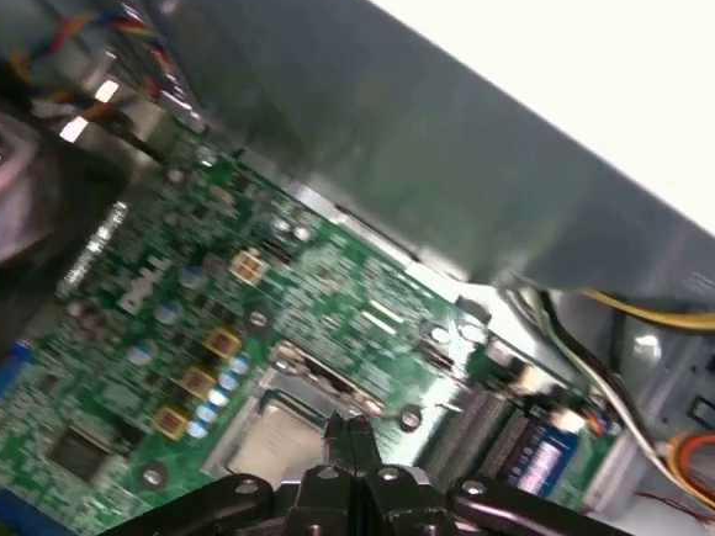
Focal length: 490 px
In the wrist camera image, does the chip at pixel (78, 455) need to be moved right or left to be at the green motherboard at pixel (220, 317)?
right

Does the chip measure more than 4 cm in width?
no

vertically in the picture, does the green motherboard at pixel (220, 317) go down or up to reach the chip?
down

